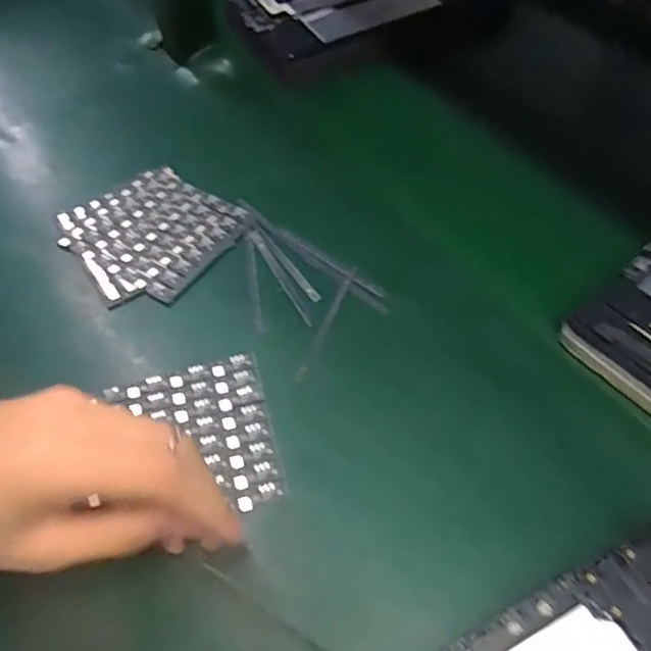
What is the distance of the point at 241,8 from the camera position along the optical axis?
591 mm

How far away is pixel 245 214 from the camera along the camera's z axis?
0.447 metres

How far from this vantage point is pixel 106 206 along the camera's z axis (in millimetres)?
461

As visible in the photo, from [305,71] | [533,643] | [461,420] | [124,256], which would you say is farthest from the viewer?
[305,71]

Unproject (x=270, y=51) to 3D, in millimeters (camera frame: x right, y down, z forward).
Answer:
(-48, -241, 551)

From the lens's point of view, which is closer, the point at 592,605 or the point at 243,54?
the point at 592,605

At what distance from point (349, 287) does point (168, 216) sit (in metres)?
0.147

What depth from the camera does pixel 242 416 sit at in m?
0.352

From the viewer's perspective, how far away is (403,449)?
0.334 metres

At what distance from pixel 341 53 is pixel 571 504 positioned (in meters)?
0.414

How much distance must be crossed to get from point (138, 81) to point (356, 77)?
0.631 ft

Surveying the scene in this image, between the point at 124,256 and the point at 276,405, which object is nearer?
the point at 276,405

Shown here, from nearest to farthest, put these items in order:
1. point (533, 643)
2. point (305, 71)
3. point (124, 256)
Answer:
point (533, 643)
point (124, 256)
point (305, 71)

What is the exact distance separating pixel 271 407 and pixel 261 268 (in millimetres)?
105

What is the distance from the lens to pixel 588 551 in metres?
0.278

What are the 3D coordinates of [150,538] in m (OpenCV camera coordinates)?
(-0.075, 0.092, 0.270)

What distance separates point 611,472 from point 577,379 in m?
0.066

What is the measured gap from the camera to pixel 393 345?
14.86 inches

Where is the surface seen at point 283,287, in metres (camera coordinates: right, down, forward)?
(-0.027, -0.025, 0.406)

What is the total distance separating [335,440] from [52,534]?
14.6cm

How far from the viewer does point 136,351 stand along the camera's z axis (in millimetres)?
383

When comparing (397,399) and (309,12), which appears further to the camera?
(309,12)

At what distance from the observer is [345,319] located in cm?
39.0
